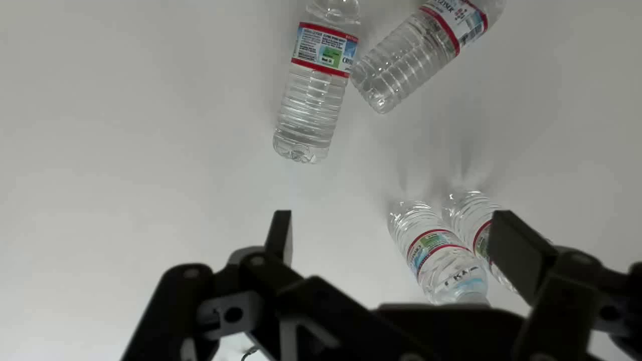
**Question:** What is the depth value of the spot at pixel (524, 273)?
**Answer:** 5.2 inches

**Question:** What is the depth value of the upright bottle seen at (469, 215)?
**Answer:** 17.5 inches

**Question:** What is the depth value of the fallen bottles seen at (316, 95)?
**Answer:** 14.6 inches

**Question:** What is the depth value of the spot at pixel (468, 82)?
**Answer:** 17.7 inches

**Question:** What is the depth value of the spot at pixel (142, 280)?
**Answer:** 19.9 inches

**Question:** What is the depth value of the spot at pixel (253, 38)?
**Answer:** 16.3 inches

